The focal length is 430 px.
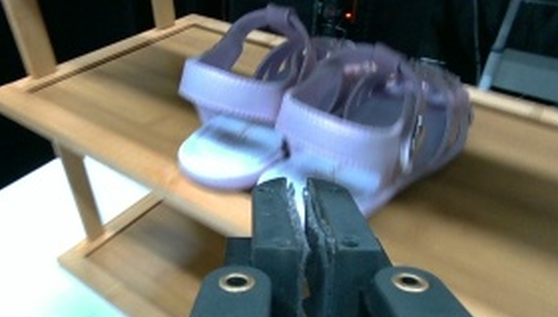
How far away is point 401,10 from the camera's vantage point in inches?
71.30

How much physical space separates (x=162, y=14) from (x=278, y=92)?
0.26 m

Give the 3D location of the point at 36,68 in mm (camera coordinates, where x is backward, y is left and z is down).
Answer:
(-324, 184, -68)

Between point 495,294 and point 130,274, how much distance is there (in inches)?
12.89

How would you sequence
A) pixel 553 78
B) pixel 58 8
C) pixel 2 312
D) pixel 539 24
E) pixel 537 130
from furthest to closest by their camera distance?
1. pixel 539 24
2. pixel 553 78
3. pixel 58 8
4. pixel 2 312
5. pixel 537 130

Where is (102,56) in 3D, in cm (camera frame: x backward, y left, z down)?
(-36.5, 15.0, -8.6)

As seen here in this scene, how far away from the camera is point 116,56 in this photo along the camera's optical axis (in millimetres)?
372

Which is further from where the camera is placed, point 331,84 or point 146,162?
point 146,162

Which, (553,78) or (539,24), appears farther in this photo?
(539,24)

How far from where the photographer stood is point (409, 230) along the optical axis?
215mm

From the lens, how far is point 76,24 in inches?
46.68

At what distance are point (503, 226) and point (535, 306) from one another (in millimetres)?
49

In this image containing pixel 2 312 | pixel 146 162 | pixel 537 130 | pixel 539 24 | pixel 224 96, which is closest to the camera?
pixel 224 96

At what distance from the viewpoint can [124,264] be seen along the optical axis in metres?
0.41

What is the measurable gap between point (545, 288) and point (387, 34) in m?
1.86

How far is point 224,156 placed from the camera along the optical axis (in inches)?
8.98

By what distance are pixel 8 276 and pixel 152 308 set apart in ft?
0.51

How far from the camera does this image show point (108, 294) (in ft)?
1.26

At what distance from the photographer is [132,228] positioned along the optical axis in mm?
454

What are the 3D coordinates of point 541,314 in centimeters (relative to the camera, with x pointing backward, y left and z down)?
(-17.6, -10.6, 6.3)

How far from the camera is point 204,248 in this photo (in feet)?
1.43

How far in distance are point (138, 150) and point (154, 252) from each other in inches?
7.90

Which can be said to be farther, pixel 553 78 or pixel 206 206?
pixel 553 78
